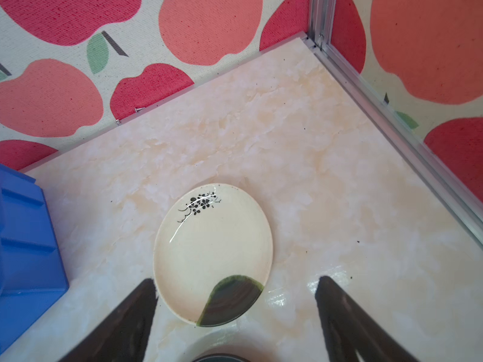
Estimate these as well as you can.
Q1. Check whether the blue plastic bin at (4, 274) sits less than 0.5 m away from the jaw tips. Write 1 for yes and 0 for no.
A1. 1

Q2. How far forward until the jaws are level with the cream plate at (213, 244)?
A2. Something like 134 mm.

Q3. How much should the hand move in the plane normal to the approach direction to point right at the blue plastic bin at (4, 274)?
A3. Go 251 mm to the left and 105 mm down.

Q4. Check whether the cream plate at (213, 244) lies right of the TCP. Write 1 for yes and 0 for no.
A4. 0

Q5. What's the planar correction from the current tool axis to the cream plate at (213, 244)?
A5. The in-plane displacement from the gripper axis to the cream plate at (213, 244) amounts to 26 mm to the left and 107 mm down.

